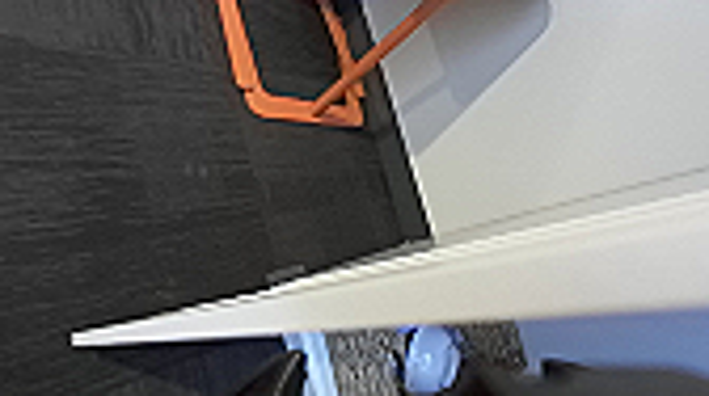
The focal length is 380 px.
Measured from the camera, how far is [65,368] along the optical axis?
55.5 cm

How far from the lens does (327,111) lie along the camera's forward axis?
105.7 centimetres

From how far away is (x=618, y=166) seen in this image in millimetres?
804

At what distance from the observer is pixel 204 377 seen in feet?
2.244

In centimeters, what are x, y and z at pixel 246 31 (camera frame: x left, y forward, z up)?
(24.9, 92.0, 43.1)

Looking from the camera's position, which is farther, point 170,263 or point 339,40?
point 339,40

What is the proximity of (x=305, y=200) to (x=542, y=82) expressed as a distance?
62.3 centimetres

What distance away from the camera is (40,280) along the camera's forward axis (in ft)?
1.826

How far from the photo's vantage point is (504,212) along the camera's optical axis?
0.972 m

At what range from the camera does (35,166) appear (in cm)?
58.1

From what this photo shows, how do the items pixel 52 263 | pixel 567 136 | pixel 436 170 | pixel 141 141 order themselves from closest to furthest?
pixel 52 263 < pixel 141 141 < pixel 567 136 < pixel 436 170

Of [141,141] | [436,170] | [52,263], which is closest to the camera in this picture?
[52,263]

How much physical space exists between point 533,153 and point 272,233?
648 mm

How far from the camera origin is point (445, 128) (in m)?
1.053

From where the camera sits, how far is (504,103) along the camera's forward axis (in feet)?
3.091

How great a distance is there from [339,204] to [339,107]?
29.7 cm

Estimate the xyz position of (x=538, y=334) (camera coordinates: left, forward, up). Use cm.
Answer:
(-48.2, 96.5, -32.5)

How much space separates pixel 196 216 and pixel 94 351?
27.5 centimetres

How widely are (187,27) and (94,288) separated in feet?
1.868

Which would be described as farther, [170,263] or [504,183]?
[504,183]

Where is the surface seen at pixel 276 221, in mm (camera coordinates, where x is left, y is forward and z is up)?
(166, 863, -30)

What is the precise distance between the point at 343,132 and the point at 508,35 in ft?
1.581
